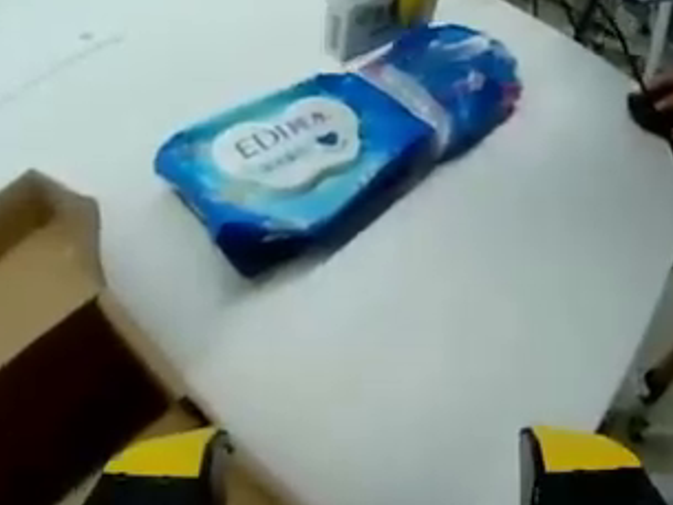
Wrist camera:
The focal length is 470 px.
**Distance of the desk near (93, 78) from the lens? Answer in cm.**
It's about 39.5 centimeters away.

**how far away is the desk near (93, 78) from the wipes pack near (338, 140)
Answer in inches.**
10.7 inches

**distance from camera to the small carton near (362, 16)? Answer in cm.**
It's 33.8 centimeters away.

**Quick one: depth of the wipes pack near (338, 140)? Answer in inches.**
The wipes pack near (338, 140) sits about 12.6 inches away.

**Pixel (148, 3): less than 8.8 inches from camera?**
No

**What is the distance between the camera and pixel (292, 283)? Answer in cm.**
About 29.4 centimeters from the camera.

